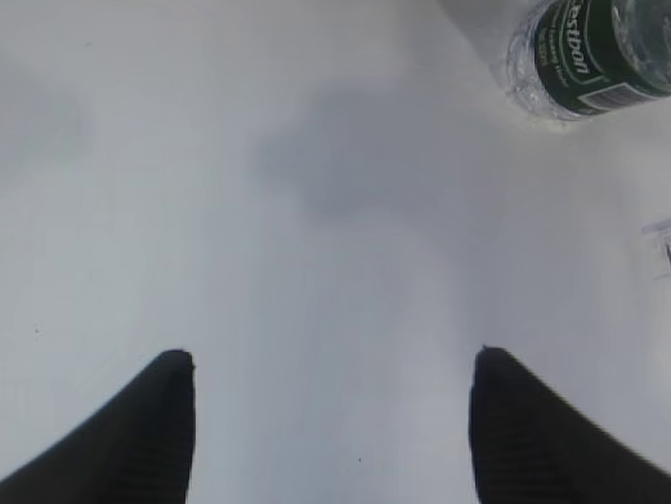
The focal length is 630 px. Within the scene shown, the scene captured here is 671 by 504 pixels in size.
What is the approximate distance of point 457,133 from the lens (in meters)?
0.325

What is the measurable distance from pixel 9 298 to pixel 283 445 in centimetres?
14.0

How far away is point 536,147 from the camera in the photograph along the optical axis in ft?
1.105

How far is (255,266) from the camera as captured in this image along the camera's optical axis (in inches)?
11.80

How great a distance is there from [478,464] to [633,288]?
0.901ft

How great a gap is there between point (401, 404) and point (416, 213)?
9.6 centimetres

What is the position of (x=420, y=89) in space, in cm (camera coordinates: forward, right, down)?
(31.9, 4.3, -8.2)

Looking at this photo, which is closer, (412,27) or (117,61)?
(117,61)

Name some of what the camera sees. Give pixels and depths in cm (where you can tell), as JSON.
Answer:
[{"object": "water bottle", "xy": [630, 31]}, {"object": "bare white counter", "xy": [233, 197], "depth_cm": 29.6}]

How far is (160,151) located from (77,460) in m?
0.223

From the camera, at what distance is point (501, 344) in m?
0.335

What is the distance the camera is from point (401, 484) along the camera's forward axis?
0.322m

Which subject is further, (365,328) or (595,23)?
(365,328)

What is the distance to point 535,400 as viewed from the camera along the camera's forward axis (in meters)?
0.098

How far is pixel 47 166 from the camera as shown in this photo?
0.900ft

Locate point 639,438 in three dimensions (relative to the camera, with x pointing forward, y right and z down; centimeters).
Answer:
(35.8, 16.6, 10.2)

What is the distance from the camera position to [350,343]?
313mm

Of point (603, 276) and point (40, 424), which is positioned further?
point (603, 276)
